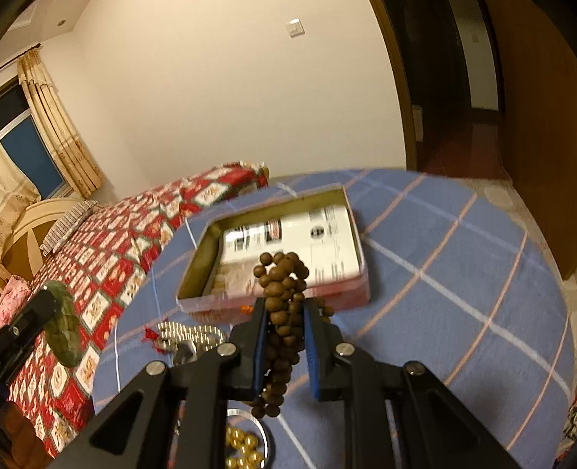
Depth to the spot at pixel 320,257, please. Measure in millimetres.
Maybe 268 mm.
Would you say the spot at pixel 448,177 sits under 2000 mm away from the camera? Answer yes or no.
yes
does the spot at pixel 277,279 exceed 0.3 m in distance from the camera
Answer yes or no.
no
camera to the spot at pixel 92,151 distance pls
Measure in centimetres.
I'd say 155.0 cm.
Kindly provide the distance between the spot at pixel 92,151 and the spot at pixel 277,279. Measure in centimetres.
I get 250.4 cm.
